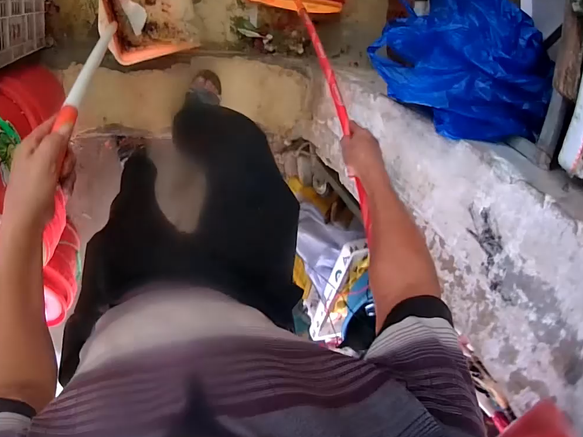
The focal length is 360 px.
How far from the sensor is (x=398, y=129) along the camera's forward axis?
0.75 metres

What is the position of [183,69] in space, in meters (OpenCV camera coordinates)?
(-0.304, -0.437, 0.955)

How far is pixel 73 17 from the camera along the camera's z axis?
826mm

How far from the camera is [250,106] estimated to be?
1.08m

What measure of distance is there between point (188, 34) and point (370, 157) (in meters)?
0.65

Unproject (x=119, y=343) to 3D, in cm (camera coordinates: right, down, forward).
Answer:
(-15.5, 12.4, 29.8)

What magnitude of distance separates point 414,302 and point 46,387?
406 millimetres

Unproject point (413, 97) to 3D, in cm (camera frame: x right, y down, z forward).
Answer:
(23.0, -20.5, 59.9)

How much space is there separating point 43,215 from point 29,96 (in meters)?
0.52

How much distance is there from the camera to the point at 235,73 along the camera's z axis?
3.330 ft

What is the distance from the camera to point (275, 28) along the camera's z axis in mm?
1081

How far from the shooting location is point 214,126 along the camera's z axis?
0.67 m

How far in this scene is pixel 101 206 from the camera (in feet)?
4.15

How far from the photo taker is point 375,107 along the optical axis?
2.675ft

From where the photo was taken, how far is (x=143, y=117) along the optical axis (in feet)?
3.26
